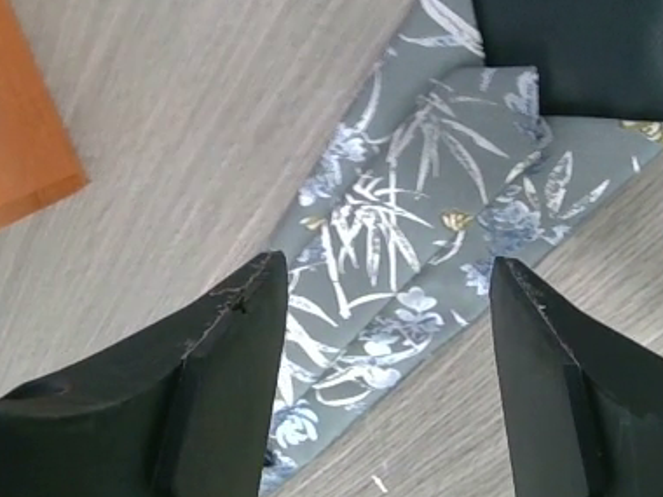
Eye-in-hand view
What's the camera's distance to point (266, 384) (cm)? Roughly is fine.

13 centimetres.

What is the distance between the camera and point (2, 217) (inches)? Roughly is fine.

10 inches.

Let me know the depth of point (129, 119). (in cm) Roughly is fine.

26 centimetres.

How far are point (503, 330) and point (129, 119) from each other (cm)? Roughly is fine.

18 centimetres.

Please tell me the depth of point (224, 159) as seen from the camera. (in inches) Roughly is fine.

10 inches.

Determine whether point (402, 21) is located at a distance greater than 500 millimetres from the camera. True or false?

False.

